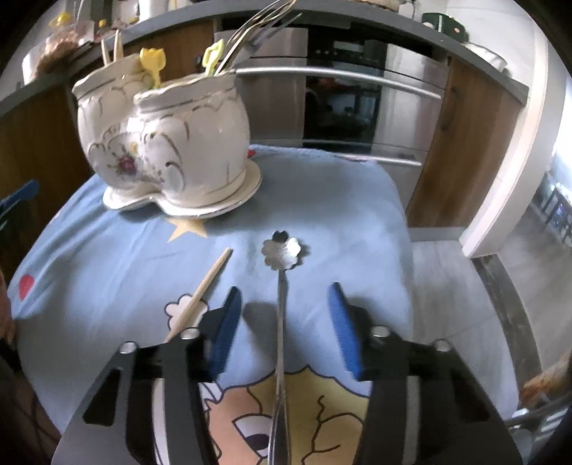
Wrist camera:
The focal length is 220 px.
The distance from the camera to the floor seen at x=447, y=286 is 0.702m.
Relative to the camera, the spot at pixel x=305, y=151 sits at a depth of 0.253m.
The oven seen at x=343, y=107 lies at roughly 0.457m from the camera.
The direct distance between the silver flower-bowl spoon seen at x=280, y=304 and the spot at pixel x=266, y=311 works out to 0.010m.
